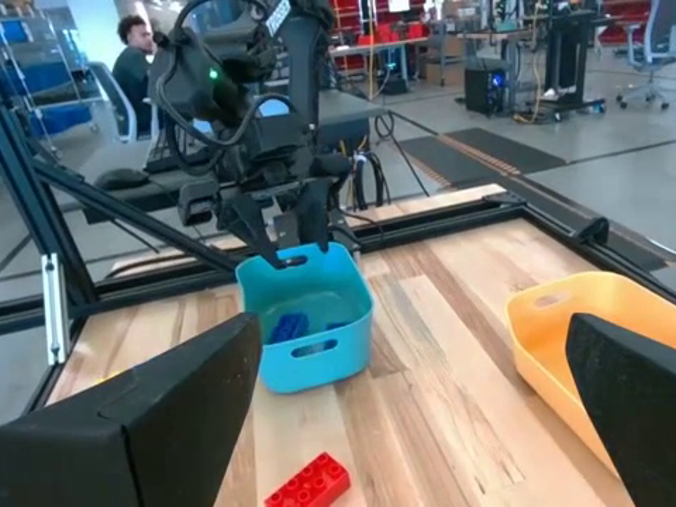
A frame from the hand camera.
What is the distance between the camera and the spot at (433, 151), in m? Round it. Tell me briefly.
Looks like 4.02 meters.

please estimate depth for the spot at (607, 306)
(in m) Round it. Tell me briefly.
Depth: 0.47 meters.

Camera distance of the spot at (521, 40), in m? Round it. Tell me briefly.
4.65 meters or so.

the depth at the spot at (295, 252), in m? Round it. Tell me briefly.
Approximately 0.64 meters.

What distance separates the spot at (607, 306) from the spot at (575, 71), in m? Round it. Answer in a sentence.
I'd say 4.73 meters.

